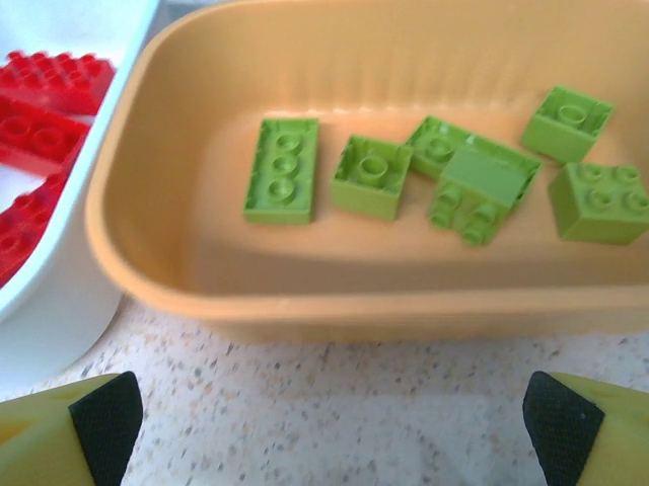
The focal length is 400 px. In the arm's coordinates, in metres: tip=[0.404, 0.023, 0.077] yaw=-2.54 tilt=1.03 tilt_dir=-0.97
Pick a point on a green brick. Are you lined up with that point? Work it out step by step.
Green brick: pixel (280, 187)
Going straight down, the gripper lands at: (334, 435)
Offset right in the image: about -0.024 m
Offset up in the image: about 0.110 m
Image right, in the arm's axes = (cos(yaw), sin(yaw)) = (cos(-2.54), sin(-2.54)) = (-0.824, -0.566)
Image up, in the arm's axes = (-sin(yaw), cos(yaw)) = (0.566, -0.824)
Move = offset right * image right + offset up * image up = -0.024 * (-0.824, -0.566) + 0.110 * (0.566, -0.824) = (0.082, -0.077) m
Goal = tip + move = (0.404, 0.023) + (0.082, -0.077) = (0.486, -0.054) m
Distance to move = sqrt(0.082^2 + (-0.077)^2) = 0.112 m
Lined up (within 0.02 m)? 0.112 >= 0.02, so no
